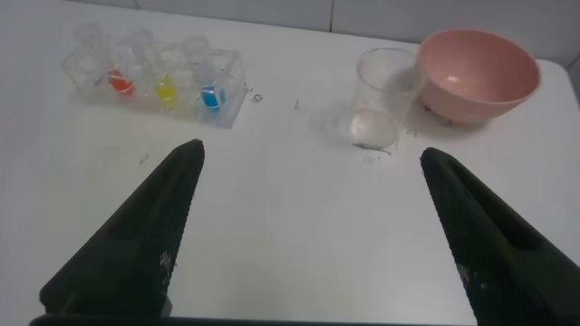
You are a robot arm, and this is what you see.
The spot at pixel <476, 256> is 24 cm above the tabletop.
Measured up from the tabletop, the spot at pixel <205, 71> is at 9 cm.
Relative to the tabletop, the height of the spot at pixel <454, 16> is 5 cm.
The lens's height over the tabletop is 33 cm.
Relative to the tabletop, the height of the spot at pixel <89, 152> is 0 cm.
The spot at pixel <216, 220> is 0 cm above the tabletop.
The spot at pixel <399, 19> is 4 cm above the tabletop.
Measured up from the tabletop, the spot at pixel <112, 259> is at 26 cm.
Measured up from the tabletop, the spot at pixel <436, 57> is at 4 cm.
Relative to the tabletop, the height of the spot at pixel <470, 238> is 24 cm.
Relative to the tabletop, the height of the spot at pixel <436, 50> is 5 cm.
